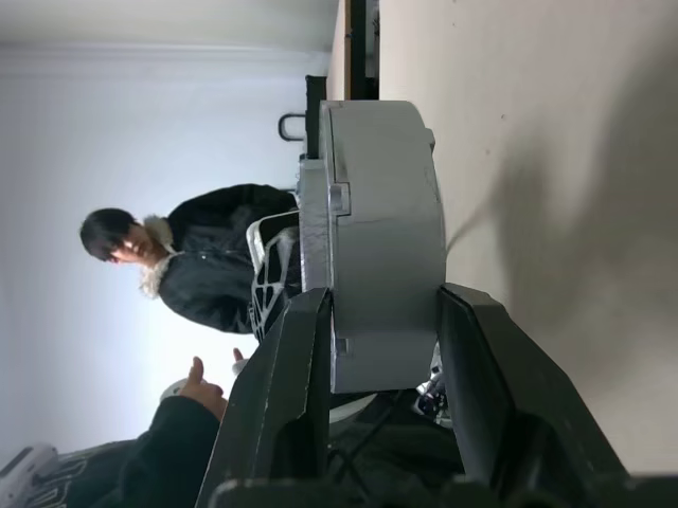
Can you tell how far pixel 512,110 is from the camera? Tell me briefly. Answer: About 20.3 centimeters from the camera.
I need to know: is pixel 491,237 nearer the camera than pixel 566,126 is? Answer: No.
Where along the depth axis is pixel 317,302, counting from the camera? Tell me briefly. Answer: Somewhere near 8.7 centimeters.
